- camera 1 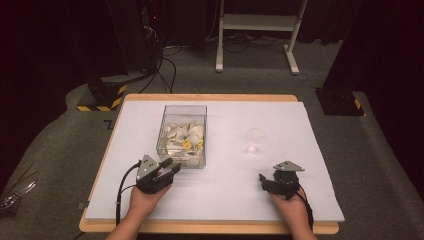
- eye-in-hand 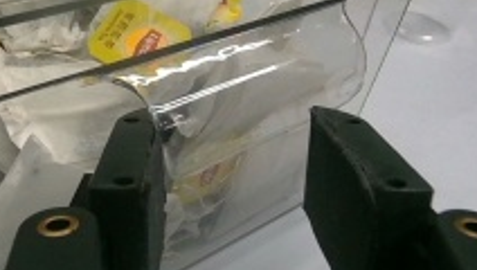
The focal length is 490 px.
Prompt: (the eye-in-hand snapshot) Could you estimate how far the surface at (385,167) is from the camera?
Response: 8.1 centimetres

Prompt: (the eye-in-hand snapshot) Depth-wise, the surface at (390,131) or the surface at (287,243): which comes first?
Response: the surface at (287,243)

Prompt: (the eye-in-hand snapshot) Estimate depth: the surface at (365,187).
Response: 7.7 centimetres

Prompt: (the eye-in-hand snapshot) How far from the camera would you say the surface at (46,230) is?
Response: 6.7 centimetres

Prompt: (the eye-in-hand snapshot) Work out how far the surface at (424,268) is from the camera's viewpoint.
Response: 7.6 centimetres

